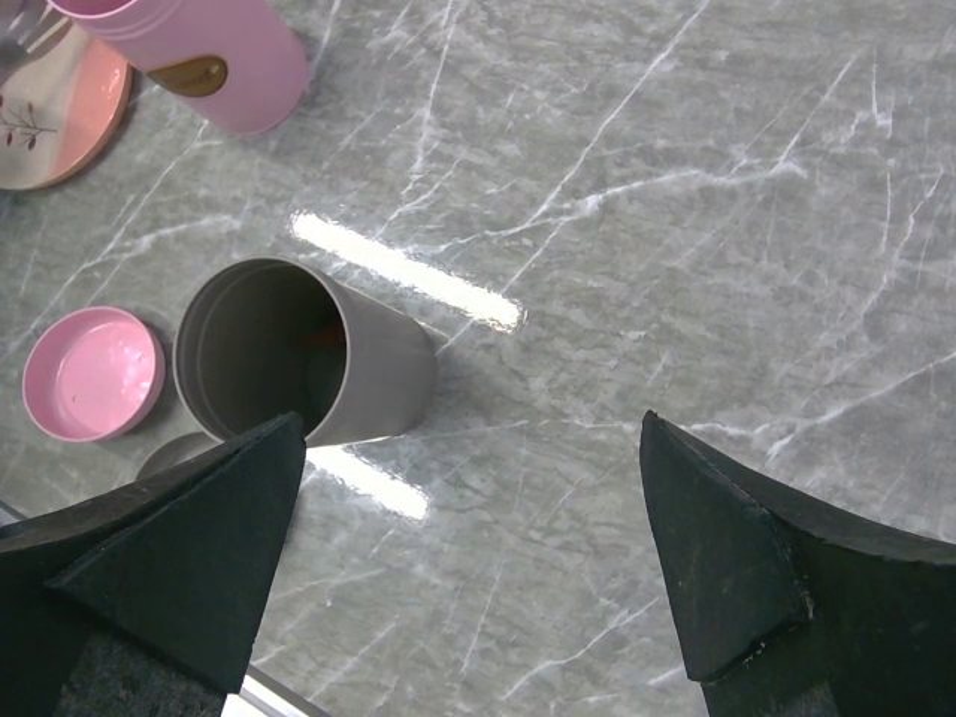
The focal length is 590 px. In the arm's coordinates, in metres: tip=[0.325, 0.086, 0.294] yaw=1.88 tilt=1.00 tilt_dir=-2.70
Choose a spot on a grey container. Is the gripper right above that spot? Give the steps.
Grey container: pixel (244, 369)
Spot straight below the gripper: (563, 425)
Error right in the image ≈ -0.193 m
Error up in the image ≈ 0.033 m
Image right, in the arm's axes = (cos(yaw), sin(yaw)) = (cos(1.88), sin(1.88)) = (-0.304, 0.953)
Image up, in the arm's axes = (-sin(yaw), cos(yaw)) = (-0.953, -0.304)
Move = error right * image right + error up * image up = -0.193 * (-0.304, 0.953) + 0.033 * (-0.953, -0.304) = (0.027, -0.194) m
Goal = tip + move = (0.325, 0.086) + (0.027, -0.194) = (0.352, -0.108) m
Distance to move = sqrt(0.027^2 + (-0.194)^2) = 0.196 m
Lined up (within 0.02 m)? 0.196 >= 0.02, so no
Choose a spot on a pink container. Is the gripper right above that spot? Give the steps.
Pink container: pixel (227, 56)
Spot straight below the gripper: (563, 425)
Error right in the image ≈ -0.226 m
Error up in the image ≈ 0.257 m
Image right, in the arm's axes = (cos(yaw), sin(yaw)) = (cos(1.88), sin(1.88)) = (-0.304, 0.953)
Image up, in the arm's axes = (-sin(yaw), cos(yaw)) = (-0.953, -0.304)
Move = error right * image right + error up * image up = -0.226 * (-0.304, 0.953) + 0.257 * (-0.953, -0.304) = (-0.176, -0.294) m
Goal = tip + move = (0.325, 0.086) + (-0.176, -0.294) = (0.149, -0.208) m
Distance to move = sqrt((-0.176)^2 + (-0.294)^2) = 0.343 m
Lined up (within 0.02 m)? 0.343 >= 0.02, so no
